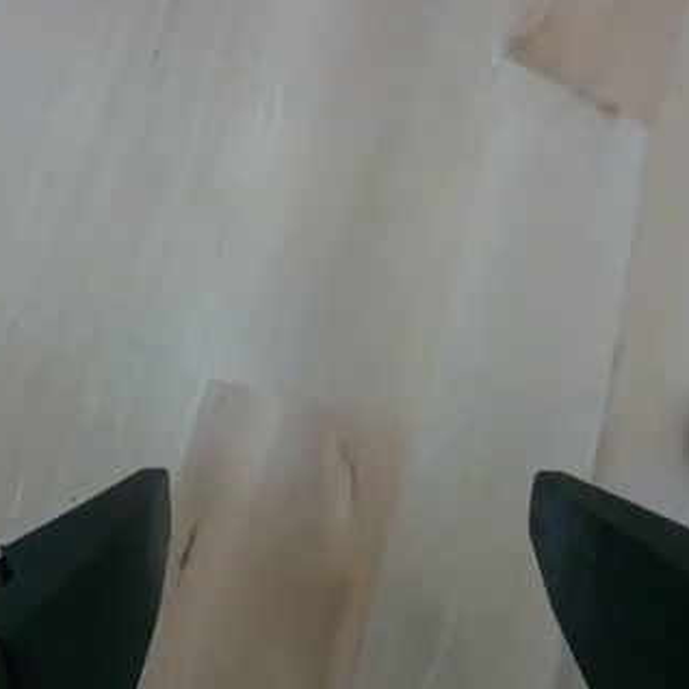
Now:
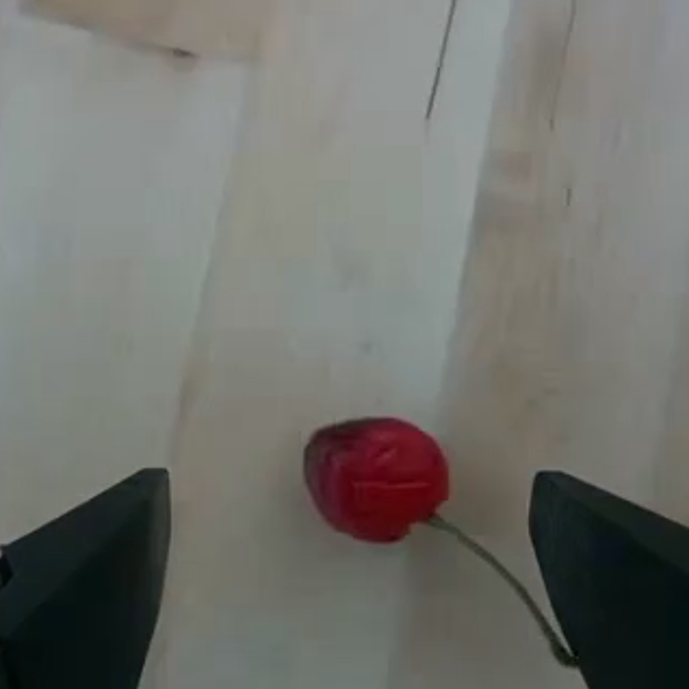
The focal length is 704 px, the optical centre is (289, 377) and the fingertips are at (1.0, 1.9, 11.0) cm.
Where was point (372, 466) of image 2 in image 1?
out of view
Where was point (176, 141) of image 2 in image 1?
[606, 173]
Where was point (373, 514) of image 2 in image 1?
out of view
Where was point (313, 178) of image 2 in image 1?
out of view
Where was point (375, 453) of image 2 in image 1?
out of view
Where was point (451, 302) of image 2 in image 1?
out of view
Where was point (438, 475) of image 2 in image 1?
out of view
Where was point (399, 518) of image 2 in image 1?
out of view
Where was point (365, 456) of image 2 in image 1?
out of view
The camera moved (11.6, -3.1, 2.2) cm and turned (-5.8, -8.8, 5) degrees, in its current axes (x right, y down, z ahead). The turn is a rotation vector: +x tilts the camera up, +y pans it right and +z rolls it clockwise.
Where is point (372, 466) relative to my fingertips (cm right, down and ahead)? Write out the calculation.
Match in image 1: out of view, so can't triangulate
Estimated depth ≈ 11.3 cm
Right of the camera = (x − centre x) × depth ÷ focal length = (372 − 289) × 11.3 ÷ 704 = 1.3 cm
Down from the camera = (y − centre y) × depth ÷ focal length = (466 − 377) × 11.3 ÷ 704 = 1.4 cm
Offset = (right, down, depth) − fingertips = (1.3, 1.4, 11.3) − (1.0, 1.9, 11.0) = (0.3, -0.5, 0.3) cm
Is that point where the fingertips would close? yes
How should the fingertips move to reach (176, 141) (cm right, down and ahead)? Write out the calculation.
Match in image 1: (606, 173)
Lens distortion: small
Without the rotation = (606, 173) rotated by (5.8, 8.8, -5) degrees = (738, 35)
Shift in x = 738 − 176 = 562 px
Pixels from centre = 738 − 289 = 449 px
Depth = (focal length × move right − pixels from centre × move ahead) ÷ shift = (704 × 11.6 − 449 × 2.2) ÷ 562 = (8166.4 − 987.8) ÷ 562 = 7178.6 ÷ 562 = 12.8 cm
Right of the camera = (x − centre x) × depth ÷ focal length = (176 − 289) × 12.8 ÷ 704 = -2.1 cm
Down from the camera = (y − centre y) × depth ÷ focal length = (141 − 377) × 12.8 ÷ 704 = -4.3 cm
Offset = (right, down, depth) − fingertips = (-2.1, -4.3, 12.8) − (1.0, 1.9, 11.0) = (-3.1, -6.2, 1.8) cm
Is that point where the fingertips would close? no
